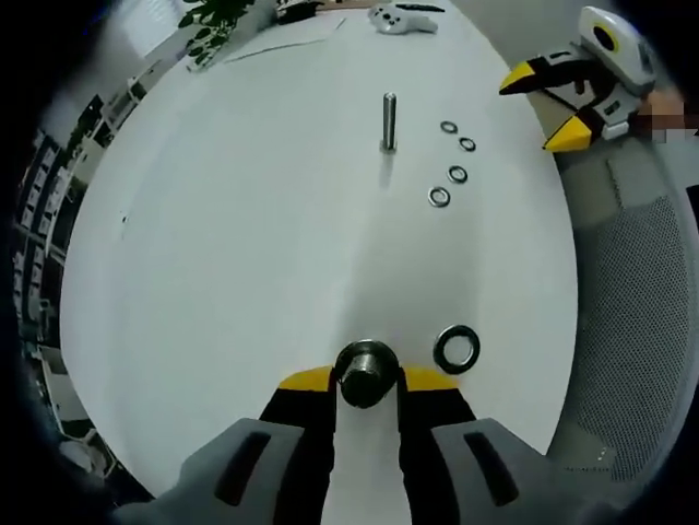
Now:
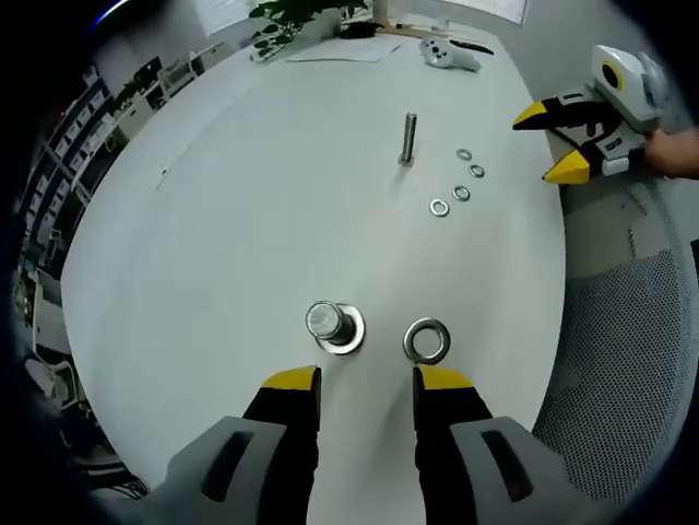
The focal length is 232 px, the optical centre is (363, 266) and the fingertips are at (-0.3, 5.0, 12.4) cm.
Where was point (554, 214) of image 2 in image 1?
[553, 180]
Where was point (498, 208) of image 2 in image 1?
[499, 184]
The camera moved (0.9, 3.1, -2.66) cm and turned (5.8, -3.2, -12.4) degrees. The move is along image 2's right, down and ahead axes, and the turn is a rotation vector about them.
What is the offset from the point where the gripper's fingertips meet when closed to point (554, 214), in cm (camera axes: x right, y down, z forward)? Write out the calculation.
Same point in image 1: (553, 180)
Lens distortion: large, but it has little effect on this depth
Without the rotation = (553, 180) rotated by (-5.8, 3.2, 12.4) degrees = (583, 247)
Parallax in y = 247 - 214 = 33 px
Pixels from centre = 247 - 266 = -19 px
Depth = (focal length * move down - pixels from centre * move ahead) / parallax = (232 * 3.1 - (-19) * (-2.66)) / 33 = (719.2 - 50.54) / 33 = 668.66 / 33 = 20.3 cm
Right of the camera ≈ 22.9 cm
Down from the camera ≈ -6.1 cm
Offset = (right, down, depth) - fingertips = (22.9, -6.1, 20.3) - (-0.3, 5.0, 12.4) = (23.2, -11.1, 7.9) cm
Between the fingers? no
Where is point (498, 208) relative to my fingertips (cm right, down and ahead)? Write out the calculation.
Same point in image 1: (499, 184)
Lens distortion: large, but it has little effect on this depth
Without the rotation = (499, 184) rotated by (-5.8, 3.2, 12.4) degrees = (526, 239)
Parallax in y = 239 - 208 = 31 px
Pixels from centre = 239 - 266 = -27 px
Depth = (focal length * move down - pixels from centre * move ahead) / parallax = (232 * 3.1 - (-27) * (-2.66)) / 31 = (719.2 - 71.82) / 31 = 647.38 / 31 = 20.9 cm
Right of the camera ≈ 14.2 cm
Down from the camera ≈ -6.1 cm
Offset = (right, down, depth) - fingertips = (14.2, -6.1, 20.9) - (-0.3, 5.0, 12.4) = (14.5, -11.1, 8.5) cm
Between the fingers? no
